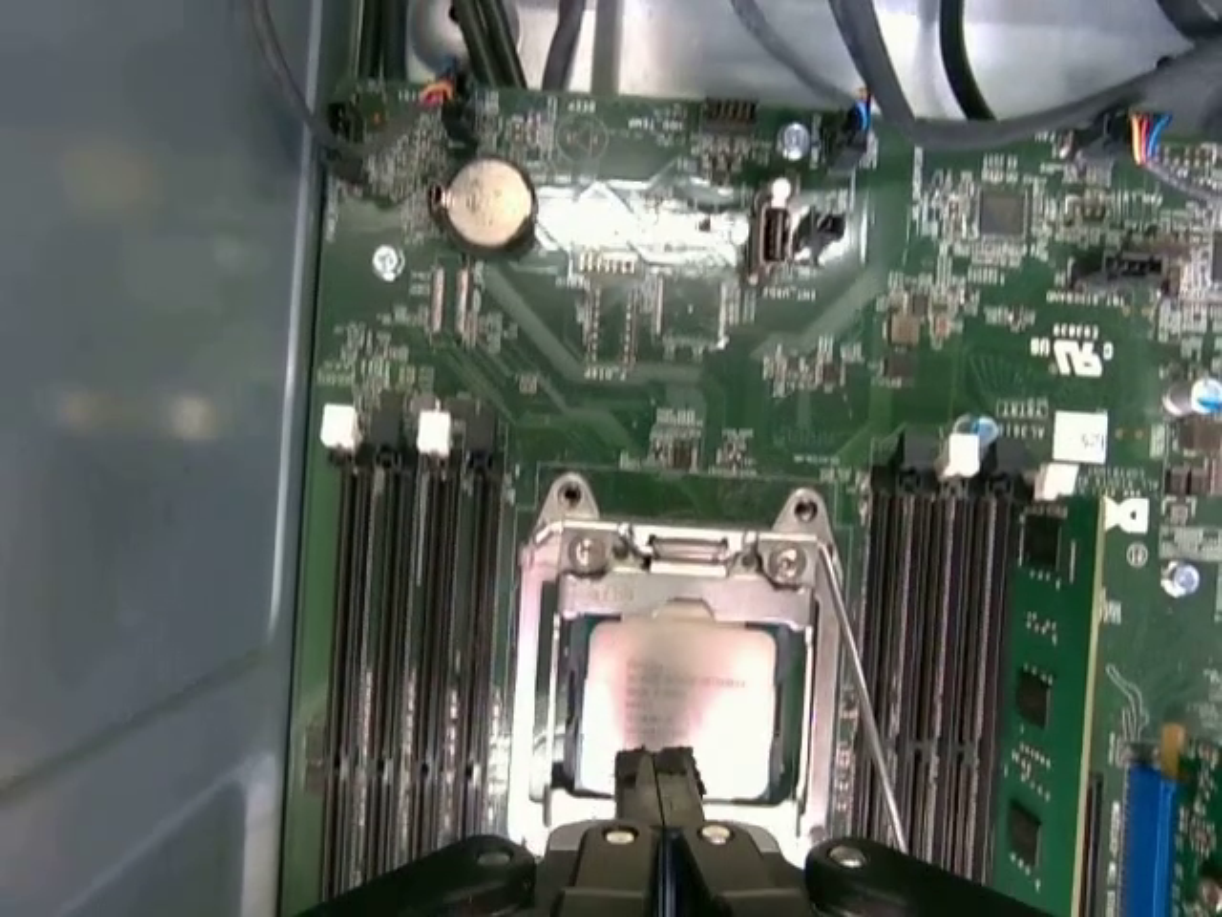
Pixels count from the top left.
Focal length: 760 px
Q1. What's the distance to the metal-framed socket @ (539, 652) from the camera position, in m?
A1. 0.177 metres

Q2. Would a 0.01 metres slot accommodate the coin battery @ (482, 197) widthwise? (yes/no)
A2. No

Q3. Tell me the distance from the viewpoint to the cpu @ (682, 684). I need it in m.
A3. 0.171 metres

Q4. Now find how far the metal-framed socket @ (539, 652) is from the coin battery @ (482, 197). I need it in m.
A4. 0.106 metres

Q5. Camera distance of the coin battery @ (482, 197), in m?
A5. 0.173 metres

